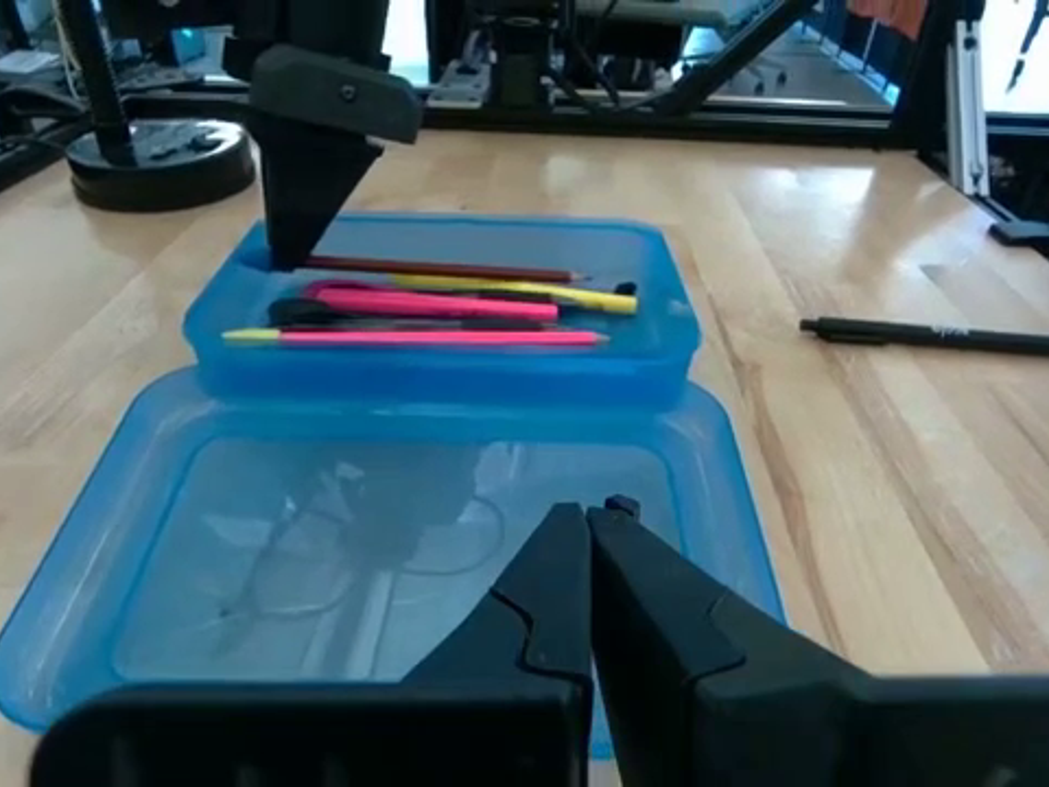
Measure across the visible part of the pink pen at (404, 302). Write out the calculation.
Real span ≈ 12.8 cm
Edge pixels: (306, 292), (556, 319)
Span in pixels = √((556 − 306)² + (319 − 292)²) = 251 px
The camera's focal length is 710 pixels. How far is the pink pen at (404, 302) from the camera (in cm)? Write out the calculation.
Depth = focal length × real span ÷ span in pixels = 710 × 12.8 ÷ 251 = 36.2 cm
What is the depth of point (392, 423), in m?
0.286
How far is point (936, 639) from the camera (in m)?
0.221
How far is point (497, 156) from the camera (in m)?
0.595
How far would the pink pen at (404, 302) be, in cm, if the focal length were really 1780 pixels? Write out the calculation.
Depth = focal length × real span ÷ span in pixels = 1780 × 12.8 ÷ 251 = 90.8 cm
